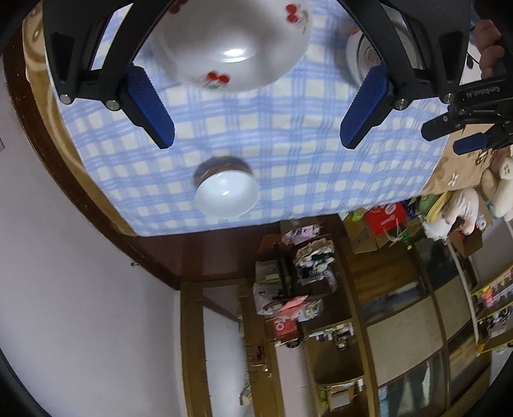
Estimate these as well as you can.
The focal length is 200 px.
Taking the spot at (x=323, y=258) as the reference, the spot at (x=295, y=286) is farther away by 25.2 cm.
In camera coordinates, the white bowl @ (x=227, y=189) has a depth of 36.5 cm.
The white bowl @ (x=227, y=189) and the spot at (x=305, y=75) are 23.9 cm apart.
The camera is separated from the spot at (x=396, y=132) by 32.3 cm.
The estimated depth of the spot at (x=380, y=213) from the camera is 98.5 cm.
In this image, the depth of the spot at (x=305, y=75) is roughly 23.2 cm.
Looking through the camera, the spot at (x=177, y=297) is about 184.1 cm away.
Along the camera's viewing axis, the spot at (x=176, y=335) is 155.3 cm out.
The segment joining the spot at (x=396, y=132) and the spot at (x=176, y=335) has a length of 221.9 cm.
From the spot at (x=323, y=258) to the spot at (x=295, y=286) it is 42.3 cm.
